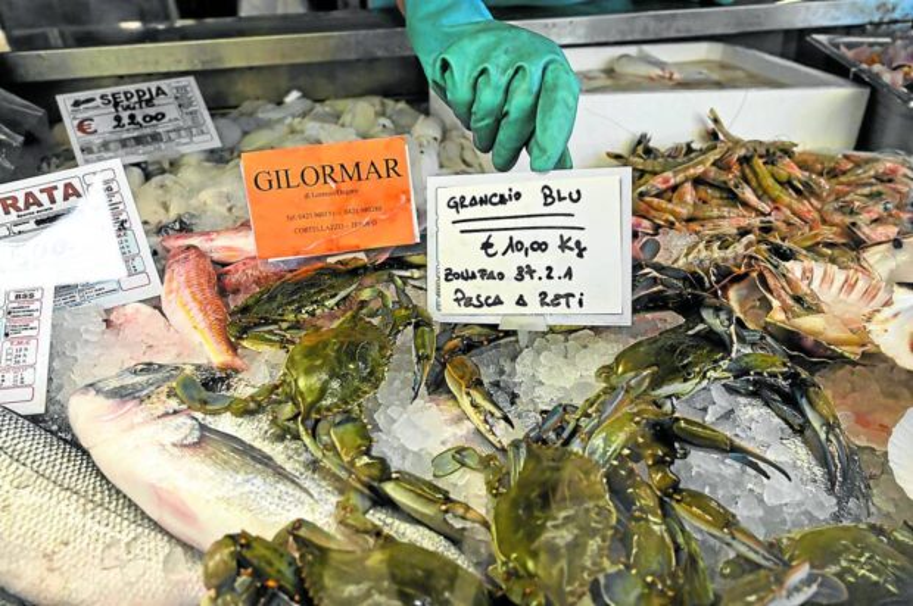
Edge to edge, the white price card seen at (530, 247) spans 13.9 centimetres.
Between the white price card seen at (530, 247) and the white plastic container, the nearer to the camera turns out to be the white price card.
The depth of the metal tray seen at (881, 102) is 109.3 centimetres.
